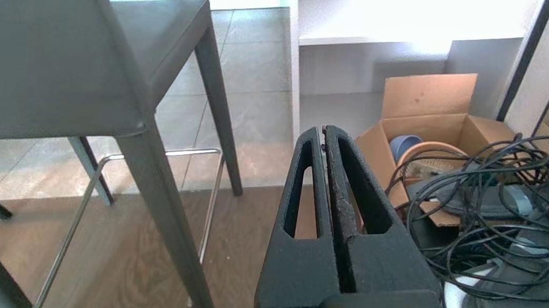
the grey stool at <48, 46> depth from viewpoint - 323 mm
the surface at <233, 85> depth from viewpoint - 1560 mm
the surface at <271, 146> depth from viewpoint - 1197 mm
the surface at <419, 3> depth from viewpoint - 909 mm
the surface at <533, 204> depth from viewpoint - 524 mm
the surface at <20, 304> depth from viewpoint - 643 mm
